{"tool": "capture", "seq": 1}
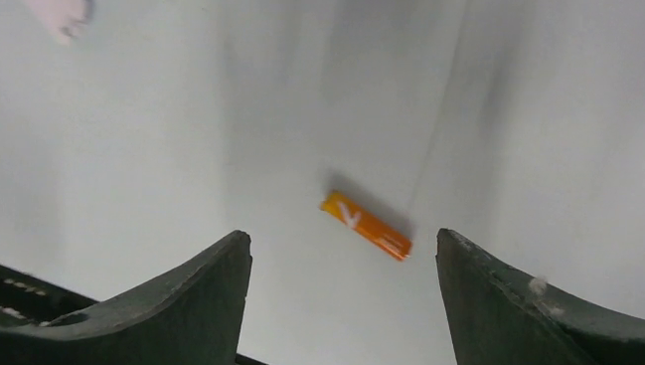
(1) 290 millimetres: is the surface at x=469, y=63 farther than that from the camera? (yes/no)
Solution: No.
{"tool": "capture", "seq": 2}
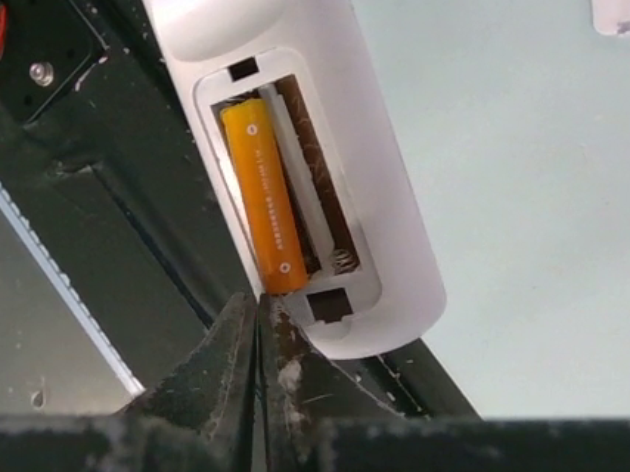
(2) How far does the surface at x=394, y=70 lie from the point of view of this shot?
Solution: 317 millimetres.
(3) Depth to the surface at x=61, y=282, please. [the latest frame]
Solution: 374 millimetres.
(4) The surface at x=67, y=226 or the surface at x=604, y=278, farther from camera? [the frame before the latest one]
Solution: The surface at x=67, y=226.
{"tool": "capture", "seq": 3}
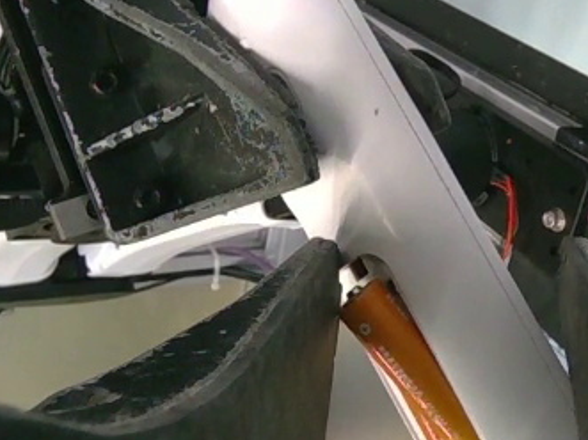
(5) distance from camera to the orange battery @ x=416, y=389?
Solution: 142 millimetres.
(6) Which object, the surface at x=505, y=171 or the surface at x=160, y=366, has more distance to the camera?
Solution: The surface at x=505, y=171.
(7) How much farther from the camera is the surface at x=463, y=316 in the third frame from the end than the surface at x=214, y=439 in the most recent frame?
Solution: 38 millimetres.
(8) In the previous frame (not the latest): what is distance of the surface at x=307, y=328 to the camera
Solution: 150 millimetres.
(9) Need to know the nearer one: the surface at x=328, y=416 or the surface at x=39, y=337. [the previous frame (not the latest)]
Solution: The surface at x=328, y=416.
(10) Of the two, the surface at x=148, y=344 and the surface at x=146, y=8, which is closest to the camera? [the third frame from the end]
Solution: The surface at x=148, y=344.
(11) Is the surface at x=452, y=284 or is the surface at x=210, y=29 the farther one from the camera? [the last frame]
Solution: The surface at x=210, y=29.
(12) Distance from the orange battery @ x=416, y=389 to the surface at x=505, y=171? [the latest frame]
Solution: 342 millimetres.
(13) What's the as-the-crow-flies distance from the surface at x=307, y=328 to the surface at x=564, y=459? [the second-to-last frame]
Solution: 118 millimetres.
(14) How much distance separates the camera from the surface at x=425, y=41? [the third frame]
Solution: 553 millimetres.
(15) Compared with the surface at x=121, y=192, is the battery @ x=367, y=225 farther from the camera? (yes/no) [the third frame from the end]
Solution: No.
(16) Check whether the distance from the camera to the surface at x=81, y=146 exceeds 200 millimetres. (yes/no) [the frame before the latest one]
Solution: Yes.
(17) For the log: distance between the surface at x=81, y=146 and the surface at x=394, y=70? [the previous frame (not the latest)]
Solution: 183 millimetres.
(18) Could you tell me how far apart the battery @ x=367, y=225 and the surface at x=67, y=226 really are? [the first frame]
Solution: 178 millimetres.
